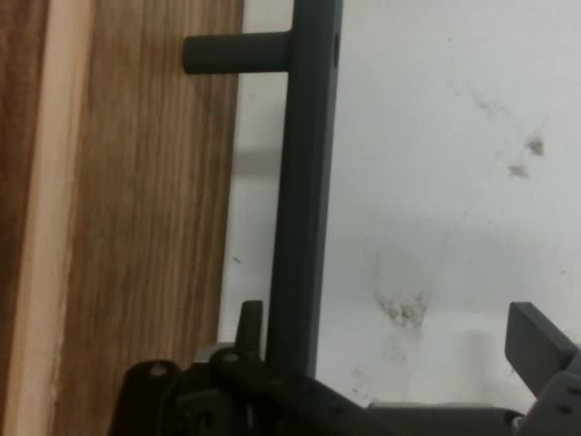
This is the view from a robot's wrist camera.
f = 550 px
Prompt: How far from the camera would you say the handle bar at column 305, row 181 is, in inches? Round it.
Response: About 6 inches.

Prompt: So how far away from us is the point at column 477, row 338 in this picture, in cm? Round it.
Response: About 24 centimeters.

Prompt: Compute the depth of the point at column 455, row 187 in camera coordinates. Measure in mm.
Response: About 247 millimeters.

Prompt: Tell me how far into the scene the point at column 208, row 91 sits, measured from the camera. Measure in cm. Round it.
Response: About 24 centimeters.

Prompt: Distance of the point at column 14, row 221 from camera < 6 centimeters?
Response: No.

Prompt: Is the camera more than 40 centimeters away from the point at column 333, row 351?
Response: No.

